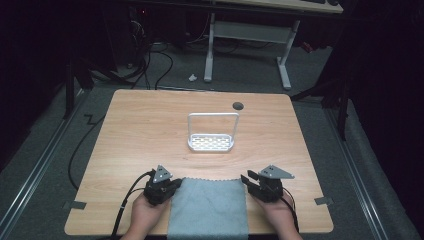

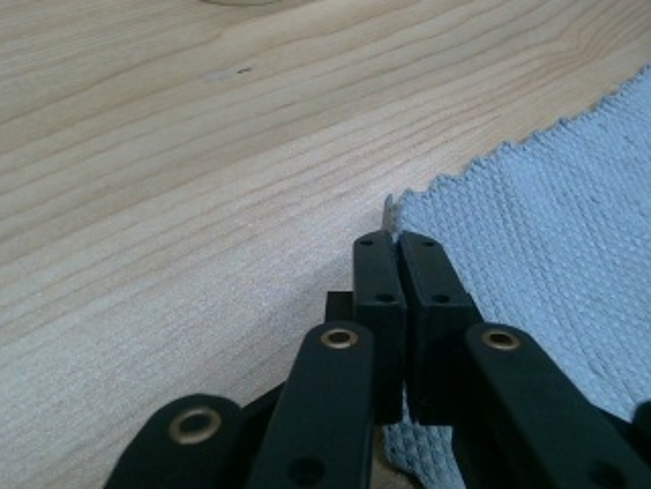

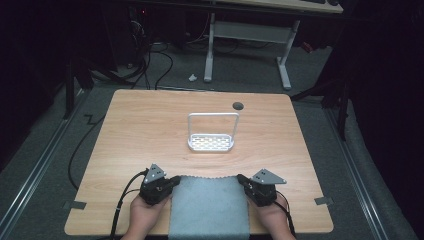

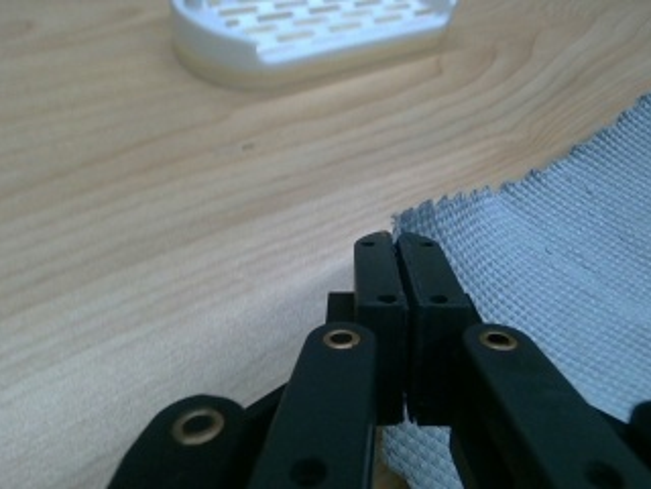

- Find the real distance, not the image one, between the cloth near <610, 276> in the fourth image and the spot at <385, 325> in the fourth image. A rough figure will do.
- about 14 centimeters
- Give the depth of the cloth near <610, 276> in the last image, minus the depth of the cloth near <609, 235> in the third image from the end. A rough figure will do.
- 6 centimeters
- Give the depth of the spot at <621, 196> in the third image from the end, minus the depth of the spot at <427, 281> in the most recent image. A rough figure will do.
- 4 centimeters
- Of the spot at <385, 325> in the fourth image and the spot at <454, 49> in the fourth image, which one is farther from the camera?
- the spot at <454, 49> in the fourth image
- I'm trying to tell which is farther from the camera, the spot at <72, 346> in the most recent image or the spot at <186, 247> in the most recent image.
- the spot at <186, 247> in the most recent image
